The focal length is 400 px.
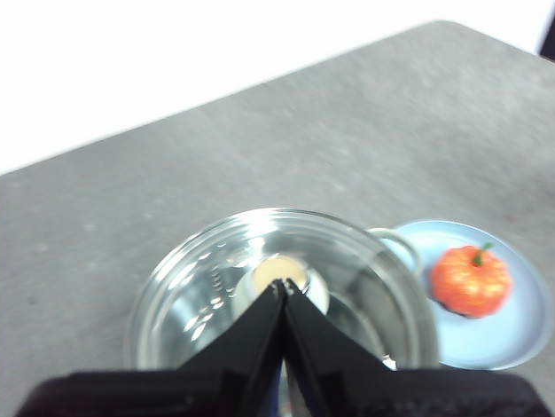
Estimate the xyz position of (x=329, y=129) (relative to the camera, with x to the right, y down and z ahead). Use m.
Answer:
(0.093, -0.140, 0.718)

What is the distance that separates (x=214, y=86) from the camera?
0.79 metres

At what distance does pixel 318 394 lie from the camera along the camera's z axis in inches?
2.80

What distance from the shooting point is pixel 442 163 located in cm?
64.4

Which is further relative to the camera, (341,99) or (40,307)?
(341,99)

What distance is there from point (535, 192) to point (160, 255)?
0.55 metres

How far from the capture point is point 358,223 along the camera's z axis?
22.33 inches

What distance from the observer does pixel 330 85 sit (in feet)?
2.69

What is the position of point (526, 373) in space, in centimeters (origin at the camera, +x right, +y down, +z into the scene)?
(25.8, 17.2, 41.4)

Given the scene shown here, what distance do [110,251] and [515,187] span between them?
59.2cm

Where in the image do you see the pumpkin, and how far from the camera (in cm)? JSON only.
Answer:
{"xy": [471, 279], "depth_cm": 42.7}

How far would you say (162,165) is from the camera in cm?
67.0

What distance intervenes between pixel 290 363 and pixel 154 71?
0.69 m

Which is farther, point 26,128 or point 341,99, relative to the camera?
point 341,99

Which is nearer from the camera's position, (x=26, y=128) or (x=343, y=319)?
(x=343, y=319)

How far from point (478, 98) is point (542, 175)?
0.719ft

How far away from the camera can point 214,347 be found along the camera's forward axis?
0.09 meters

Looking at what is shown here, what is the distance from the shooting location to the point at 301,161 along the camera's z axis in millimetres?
664

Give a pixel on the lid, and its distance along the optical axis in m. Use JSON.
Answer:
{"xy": [214, 281], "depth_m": 0.394}
